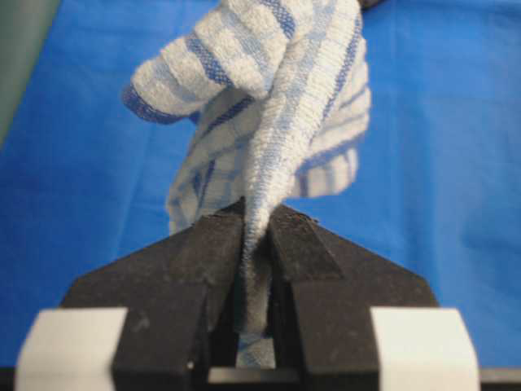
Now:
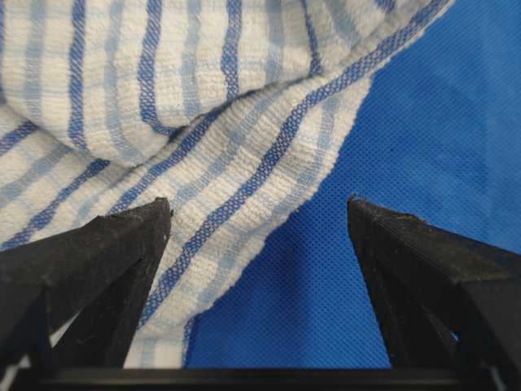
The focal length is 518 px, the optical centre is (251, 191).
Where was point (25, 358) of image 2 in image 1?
on the gripper
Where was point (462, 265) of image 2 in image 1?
on the gripper
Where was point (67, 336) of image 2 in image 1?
on the gripper
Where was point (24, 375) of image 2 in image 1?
on the gripper
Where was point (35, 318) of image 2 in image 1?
on the gripper
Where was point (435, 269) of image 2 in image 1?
on the gripper
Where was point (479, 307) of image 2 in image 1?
on the gripper
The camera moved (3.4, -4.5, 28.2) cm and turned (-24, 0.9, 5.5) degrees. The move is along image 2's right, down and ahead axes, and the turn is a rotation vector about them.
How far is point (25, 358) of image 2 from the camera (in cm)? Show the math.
Match in image 1: it moves with the camera, so can't triangulate
Depth ≈ 8.7 cm
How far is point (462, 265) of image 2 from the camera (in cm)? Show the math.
Match in image 1: it moves with the camera, so can't triangulate
Depth ≈ 9.9 cm
